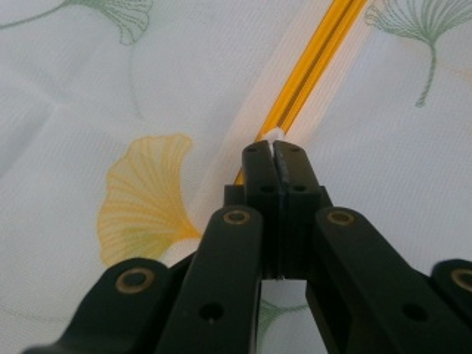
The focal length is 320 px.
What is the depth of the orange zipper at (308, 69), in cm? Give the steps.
Real span ≈ 1.1 cm
Opposite edges: (296, 62), (320, 76)
Span in the image = √((320 − 296)² + (76 − 62)²) = 28 px
Distance = focal length × real span / span in the image = 320 × 1.1 / 28 = 12.6 cm
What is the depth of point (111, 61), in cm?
11.8
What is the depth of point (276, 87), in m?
0.122
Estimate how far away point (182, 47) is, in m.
0.122
